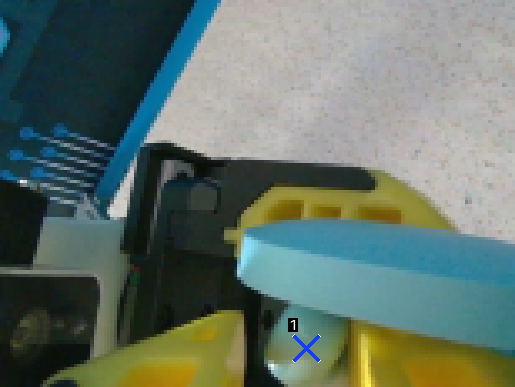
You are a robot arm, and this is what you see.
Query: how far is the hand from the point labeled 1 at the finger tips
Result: I estimate 0.009 m.
